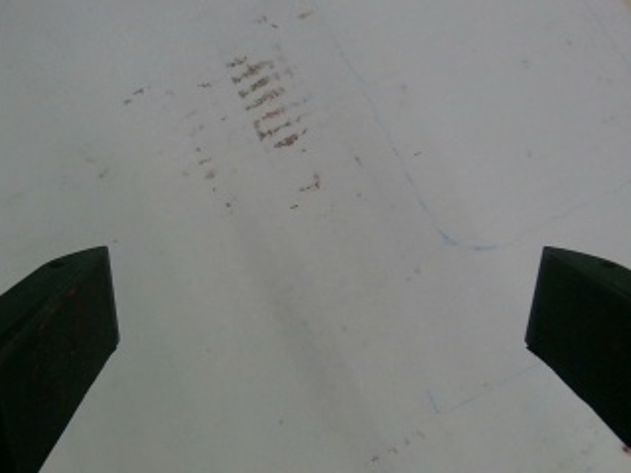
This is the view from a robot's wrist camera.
Q: Could you estimate how far the spot at (517, 158) is from the camera in cm? No need to be exact. Return JSON.
A: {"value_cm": 29}
Q: Estimate the camera's range to the spot at (430, 62). Report lengths in cm. No need to be exact. Return JSON.
A: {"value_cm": 30}
Q: How far is the spot at (288, 239) beyond the spot at (624, 290) as seen from the camera in cm? No need to be exact. Return JSON.
A: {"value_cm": 19}
